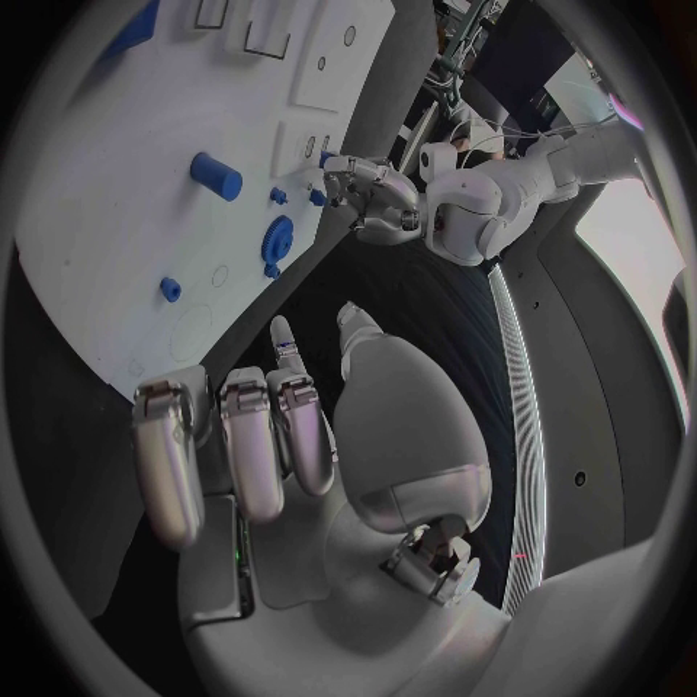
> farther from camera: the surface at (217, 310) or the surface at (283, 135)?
the surface at (217, 310)
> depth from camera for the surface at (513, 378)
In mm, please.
roughly 1345 mm
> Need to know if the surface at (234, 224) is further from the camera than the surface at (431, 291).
no
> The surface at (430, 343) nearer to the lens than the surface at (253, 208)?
no
